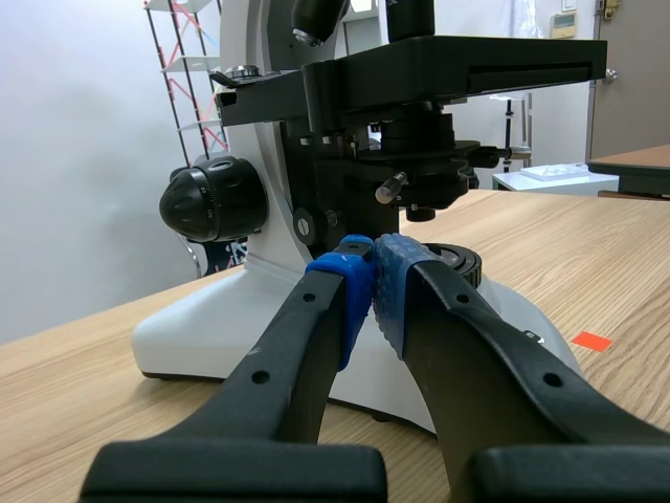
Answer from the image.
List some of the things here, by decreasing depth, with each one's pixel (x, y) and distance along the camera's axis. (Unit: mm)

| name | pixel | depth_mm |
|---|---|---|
| grey door | [630, 112] | 2213 |
| white box | [543, 173] | 1863 |
| brown wooden table | [645, 173] | 854 |
| brown wooden table | [596, 265] | 402 |
| orange tape square | [587, 340] | 285 |
| white and black microscope | [325, 150] | 226 |

